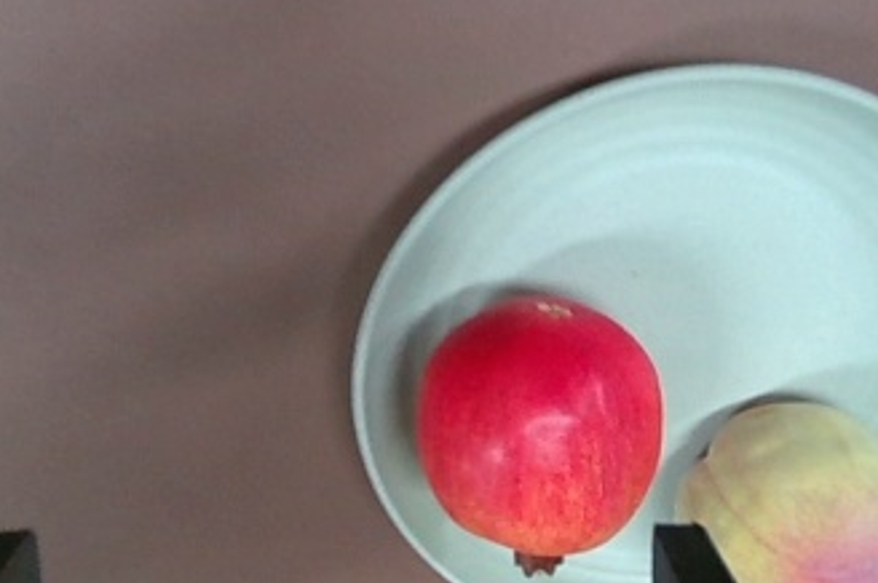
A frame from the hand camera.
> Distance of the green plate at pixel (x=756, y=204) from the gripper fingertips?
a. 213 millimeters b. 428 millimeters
a
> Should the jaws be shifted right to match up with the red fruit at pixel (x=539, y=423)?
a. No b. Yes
b
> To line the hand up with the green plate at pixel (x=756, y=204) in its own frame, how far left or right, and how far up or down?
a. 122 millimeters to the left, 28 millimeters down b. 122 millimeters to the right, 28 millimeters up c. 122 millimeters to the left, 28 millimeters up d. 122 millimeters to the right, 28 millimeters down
b
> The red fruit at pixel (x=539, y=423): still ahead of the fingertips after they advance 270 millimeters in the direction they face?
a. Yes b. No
b
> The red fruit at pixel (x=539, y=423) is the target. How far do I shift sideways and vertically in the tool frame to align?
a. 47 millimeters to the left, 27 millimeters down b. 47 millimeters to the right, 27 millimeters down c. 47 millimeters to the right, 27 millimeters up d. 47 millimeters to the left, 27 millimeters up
b
